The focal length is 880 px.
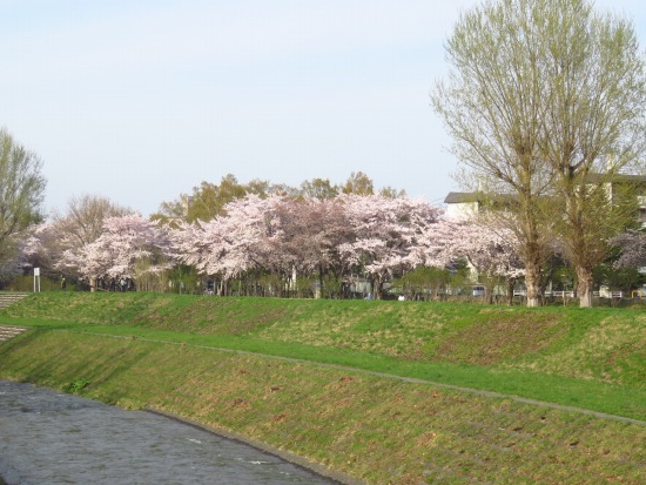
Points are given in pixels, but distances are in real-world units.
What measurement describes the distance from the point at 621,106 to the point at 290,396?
23.1 metres

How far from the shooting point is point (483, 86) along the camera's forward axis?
4573 cm

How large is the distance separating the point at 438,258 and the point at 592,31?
30.9m

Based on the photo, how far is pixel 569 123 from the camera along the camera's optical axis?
43550 millimetres

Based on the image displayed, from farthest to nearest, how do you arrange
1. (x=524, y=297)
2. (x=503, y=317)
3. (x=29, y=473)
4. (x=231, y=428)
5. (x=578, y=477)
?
(x=524, y=297) → (x=503, y=317) → (x=231, y=428) → (x=29, y=473) → (x=578, y=477)

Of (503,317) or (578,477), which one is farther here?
(503,317)

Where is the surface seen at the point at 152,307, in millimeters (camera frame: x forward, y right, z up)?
(69504, -13531, -5116)

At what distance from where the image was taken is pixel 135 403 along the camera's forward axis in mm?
39739

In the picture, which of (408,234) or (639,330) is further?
(408,234)

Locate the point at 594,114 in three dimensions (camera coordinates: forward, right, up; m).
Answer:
(43.59, 13.44, 6.33)

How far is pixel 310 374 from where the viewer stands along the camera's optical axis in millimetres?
34313

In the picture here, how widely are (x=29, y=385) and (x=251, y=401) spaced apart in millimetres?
18864

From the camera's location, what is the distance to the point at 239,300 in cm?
6329

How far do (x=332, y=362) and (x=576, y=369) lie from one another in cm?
967

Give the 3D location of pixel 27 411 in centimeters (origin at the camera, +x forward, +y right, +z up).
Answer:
(3804, -1282, -734)

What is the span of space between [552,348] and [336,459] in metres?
14.0

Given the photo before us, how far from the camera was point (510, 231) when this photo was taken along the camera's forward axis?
50791mm

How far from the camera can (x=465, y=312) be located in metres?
44.5

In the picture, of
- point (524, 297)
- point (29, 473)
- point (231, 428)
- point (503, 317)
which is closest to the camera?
point (29, 473)

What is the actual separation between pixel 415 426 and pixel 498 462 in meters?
4.28

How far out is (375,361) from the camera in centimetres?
3721

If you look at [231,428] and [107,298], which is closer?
[231,428]

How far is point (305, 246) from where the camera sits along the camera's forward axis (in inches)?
3095
